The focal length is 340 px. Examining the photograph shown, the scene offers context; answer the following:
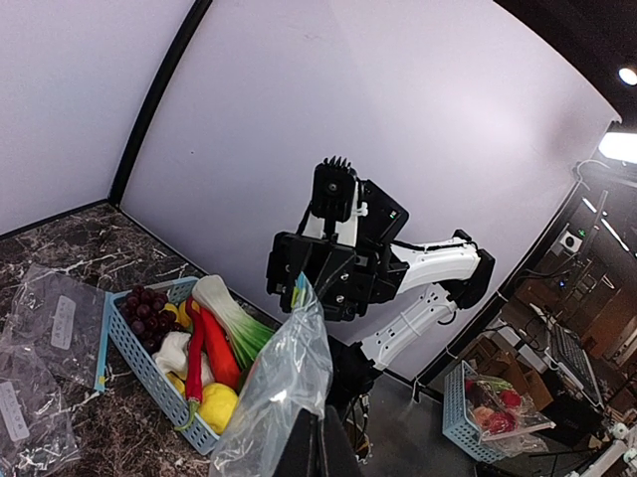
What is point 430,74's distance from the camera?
25.72 inches

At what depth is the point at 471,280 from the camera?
542mm

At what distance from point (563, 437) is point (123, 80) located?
3982 millimetres

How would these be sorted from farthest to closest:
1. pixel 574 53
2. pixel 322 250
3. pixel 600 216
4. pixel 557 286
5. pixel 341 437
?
pixel 574 53 → pixel 557 286 → pixel 600 216 → pixel 322 250 → pixel 341 437

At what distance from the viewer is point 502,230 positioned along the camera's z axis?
714 mm

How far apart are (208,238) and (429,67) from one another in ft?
2.243

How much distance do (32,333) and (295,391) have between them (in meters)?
0.523

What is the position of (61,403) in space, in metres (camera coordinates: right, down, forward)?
(-0.353, 0.234, 0.356)

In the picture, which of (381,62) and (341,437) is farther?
(381,62)

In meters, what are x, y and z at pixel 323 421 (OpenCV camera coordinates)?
(0.004, 0.047, 0.080)

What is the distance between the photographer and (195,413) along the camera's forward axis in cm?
40.0

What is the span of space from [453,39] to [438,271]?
52.0cm

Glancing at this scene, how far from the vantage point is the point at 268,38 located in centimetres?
69.7

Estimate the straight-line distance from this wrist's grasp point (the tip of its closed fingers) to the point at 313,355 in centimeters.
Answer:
2.6

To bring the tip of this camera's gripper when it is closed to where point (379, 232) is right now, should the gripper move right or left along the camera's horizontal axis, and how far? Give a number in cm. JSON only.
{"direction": "right", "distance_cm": 7.6}

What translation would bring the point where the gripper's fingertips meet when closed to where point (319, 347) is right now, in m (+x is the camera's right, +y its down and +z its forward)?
(0.001, -0.015, 0.027)

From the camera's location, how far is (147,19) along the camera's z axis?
58.2 cm

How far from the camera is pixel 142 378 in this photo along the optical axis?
0.464 meters

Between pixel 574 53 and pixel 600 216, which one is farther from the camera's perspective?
pixel 574 53

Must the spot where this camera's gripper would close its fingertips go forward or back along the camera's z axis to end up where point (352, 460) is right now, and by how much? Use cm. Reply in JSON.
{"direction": "back", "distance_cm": 2.9}

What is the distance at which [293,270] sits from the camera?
300 millimetres

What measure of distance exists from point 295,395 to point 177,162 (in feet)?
2.761

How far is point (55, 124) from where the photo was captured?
52.6 cm

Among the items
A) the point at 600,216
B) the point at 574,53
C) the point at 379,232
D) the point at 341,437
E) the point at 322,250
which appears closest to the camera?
the point at 341,437

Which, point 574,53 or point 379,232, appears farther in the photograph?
point 574,53

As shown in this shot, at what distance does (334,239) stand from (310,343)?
0.218 m

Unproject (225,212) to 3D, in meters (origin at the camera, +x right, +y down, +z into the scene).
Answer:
(-0.213, -0.070, 0.844)
